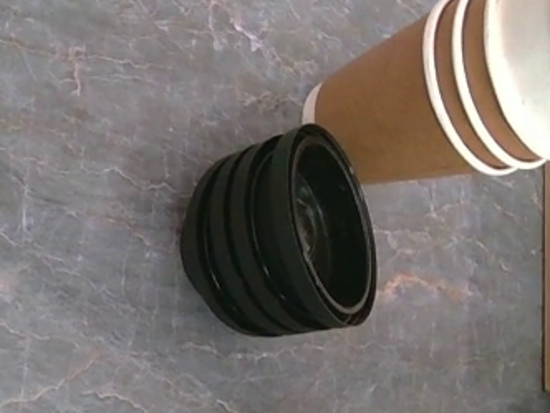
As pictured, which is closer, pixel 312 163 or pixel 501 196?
pixel 312 163

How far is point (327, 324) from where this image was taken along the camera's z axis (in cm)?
27.5

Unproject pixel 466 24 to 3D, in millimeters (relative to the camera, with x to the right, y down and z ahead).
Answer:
(78, -75, 295)

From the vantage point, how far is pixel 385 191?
0.415 m

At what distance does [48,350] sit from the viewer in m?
0.254

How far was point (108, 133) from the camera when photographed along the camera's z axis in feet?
0.955

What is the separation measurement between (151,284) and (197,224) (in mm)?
37

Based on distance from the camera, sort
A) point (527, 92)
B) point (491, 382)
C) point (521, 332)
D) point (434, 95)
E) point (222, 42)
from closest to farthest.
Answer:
point (527, 92), point (434, 95), point (222, 42), point (491, 382), point (521, 332)

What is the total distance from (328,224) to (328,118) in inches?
2.56

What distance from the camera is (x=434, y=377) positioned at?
42.0 centimetres

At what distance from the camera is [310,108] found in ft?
1.216

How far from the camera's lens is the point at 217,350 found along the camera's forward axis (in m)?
0.311

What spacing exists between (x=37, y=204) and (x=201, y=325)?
97 millimetres

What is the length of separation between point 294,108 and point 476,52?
0.113 metres

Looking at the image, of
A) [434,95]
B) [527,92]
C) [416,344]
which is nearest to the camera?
[527,92]

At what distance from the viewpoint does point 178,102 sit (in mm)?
320

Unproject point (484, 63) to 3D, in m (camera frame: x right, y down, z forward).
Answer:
(0.082, -0.056, 0.283)

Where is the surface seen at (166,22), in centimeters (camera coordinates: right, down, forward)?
(-5.4, -8.9, 32.4)

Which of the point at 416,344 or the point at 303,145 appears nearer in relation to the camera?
the point at 303,145

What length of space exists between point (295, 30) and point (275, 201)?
0.159m

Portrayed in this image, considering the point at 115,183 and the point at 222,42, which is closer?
the point at 115,183

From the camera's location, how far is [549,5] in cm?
26.5
